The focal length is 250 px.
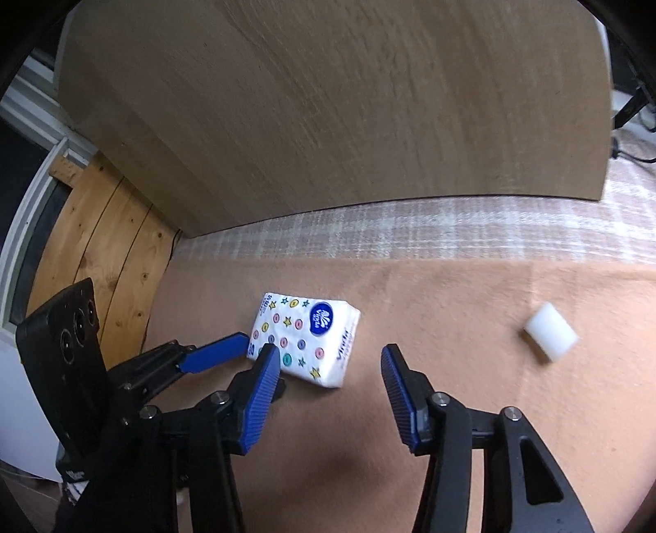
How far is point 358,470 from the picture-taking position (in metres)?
0.124

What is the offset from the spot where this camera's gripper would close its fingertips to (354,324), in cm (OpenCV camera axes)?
(1.4, -1.1, 2.3)

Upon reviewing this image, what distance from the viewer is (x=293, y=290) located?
0.205 m

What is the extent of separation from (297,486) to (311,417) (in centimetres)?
5.8

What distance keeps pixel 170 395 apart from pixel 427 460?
1.013 feet

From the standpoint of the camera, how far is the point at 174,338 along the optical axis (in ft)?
0.989

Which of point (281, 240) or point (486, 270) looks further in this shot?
point (281, 240)

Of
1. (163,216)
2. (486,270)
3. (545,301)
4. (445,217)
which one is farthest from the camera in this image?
(163,216)

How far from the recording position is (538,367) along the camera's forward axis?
93 mm

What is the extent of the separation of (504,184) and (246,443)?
194 mm

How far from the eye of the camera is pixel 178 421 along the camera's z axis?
2.59 inches

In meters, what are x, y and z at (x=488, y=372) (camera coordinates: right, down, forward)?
(0.084, 0.047, 0.108)

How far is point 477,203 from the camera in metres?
0.146

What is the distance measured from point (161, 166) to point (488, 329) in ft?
1.124

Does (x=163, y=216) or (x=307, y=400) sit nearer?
(x=307, y=400)

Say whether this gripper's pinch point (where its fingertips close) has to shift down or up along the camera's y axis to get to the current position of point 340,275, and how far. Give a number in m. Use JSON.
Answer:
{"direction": "up", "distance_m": 0.042}

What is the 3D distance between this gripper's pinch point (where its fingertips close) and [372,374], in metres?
0.035

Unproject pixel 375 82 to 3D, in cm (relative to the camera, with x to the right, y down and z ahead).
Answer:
(2.6, -11.1, 10.6)

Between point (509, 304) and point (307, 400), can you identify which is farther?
point (307, 400)

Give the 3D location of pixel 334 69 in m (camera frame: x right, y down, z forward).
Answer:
(0.003, -0.120, 0.104)

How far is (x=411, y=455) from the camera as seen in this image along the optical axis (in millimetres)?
112

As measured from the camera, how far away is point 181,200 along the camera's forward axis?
0.281m

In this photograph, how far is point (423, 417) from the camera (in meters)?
0.071

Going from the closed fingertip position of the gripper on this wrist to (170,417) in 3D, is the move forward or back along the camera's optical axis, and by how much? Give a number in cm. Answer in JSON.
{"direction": "back", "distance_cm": 6.3}

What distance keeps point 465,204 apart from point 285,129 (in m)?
0.136

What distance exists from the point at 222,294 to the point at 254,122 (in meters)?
0.181

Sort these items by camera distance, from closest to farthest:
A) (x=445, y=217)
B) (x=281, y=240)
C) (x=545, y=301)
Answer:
(x=545, y=301) → (x=445, y=217) → (x=281, y=240)
